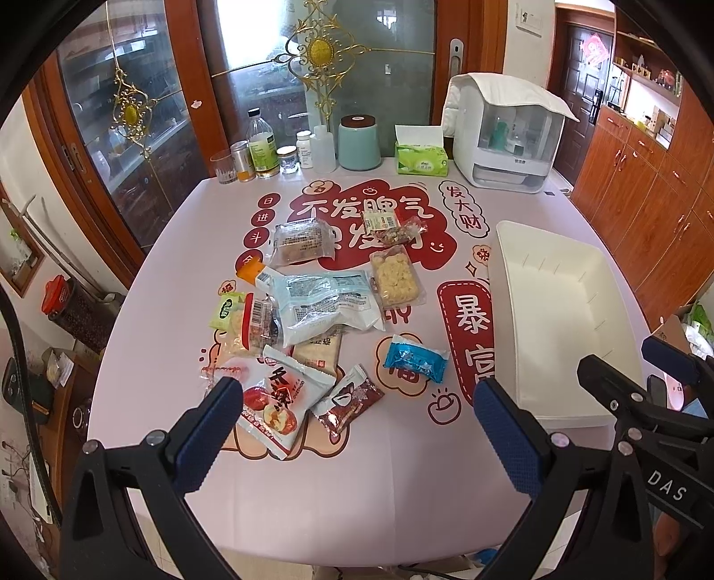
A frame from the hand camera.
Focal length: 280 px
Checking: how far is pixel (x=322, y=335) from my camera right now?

14 inches.

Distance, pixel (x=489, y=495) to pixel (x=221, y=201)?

32 inches.

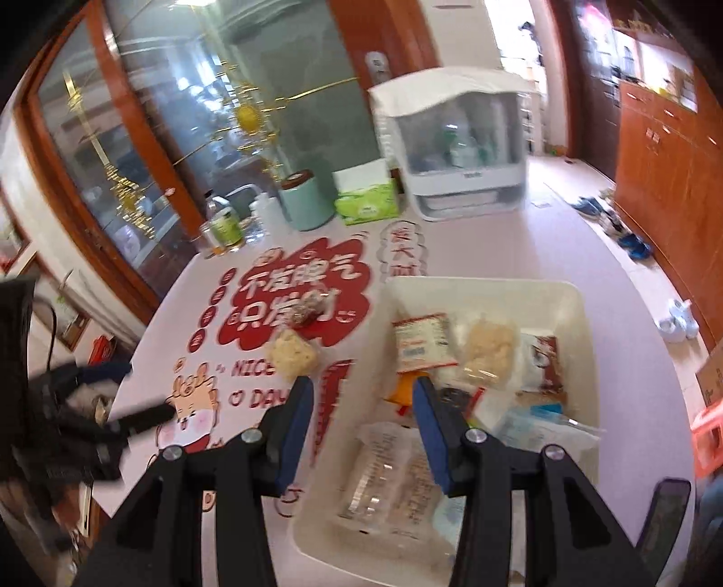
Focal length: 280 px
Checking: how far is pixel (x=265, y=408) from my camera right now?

14 inches.

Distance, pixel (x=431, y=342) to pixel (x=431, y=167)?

13 inches.

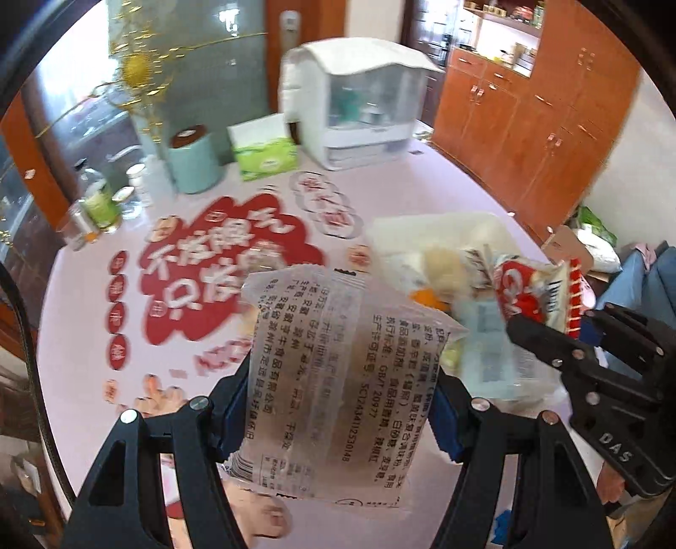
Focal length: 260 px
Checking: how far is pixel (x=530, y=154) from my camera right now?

47 inches.

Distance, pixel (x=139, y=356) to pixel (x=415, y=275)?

18 inches.

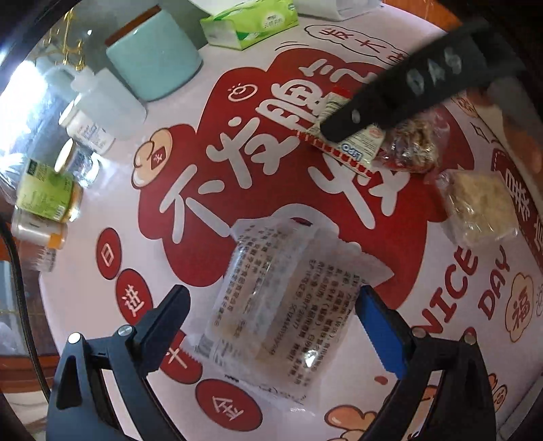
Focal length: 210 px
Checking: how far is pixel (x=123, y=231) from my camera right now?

7 inches.

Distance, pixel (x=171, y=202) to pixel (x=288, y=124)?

5 inches.

